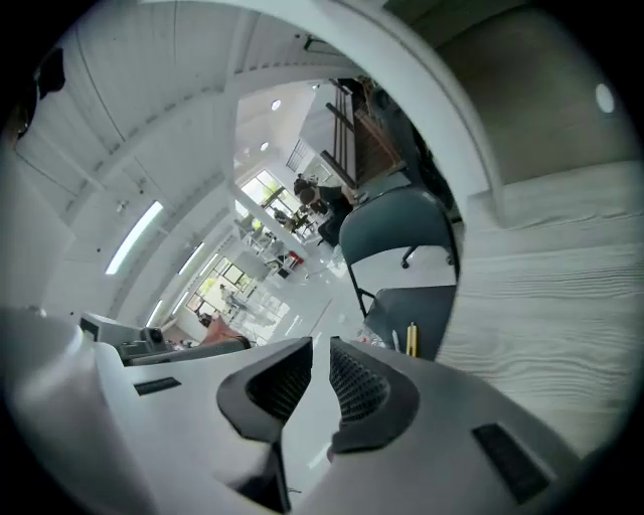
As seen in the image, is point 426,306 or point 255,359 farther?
point 426,306

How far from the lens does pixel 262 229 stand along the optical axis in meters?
3.618

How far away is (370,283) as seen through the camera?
56.51 inches

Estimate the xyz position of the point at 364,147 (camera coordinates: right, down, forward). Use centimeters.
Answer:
(116.3, -313.7, 350.6)

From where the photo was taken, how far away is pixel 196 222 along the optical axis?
2.968 meters

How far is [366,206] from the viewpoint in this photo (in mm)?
496

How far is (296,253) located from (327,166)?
2.443 m

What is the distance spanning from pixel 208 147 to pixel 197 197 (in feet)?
3.642

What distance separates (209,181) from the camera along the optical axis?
253.2 cm

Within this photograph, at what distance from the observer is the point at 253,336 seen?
2725 millimetres

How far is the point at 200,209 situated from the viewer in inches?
107.29

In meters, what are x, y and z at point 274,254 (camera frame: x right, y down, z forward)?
(-1.209, -0.162, 3.699)

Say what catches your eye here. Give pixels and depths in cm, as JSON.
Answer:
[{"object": "pens", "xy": [410, 339], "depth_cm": 43.1}]

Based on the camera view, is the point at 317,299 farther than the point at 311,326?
Yes

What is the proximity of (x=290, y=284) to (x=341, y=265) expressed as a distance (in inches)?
60.63

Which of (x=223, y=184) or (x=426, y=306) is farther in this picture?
(x=223, y=184)

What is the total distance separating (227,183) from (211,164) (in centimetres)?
81.6

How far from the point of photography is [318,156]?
346.1cm
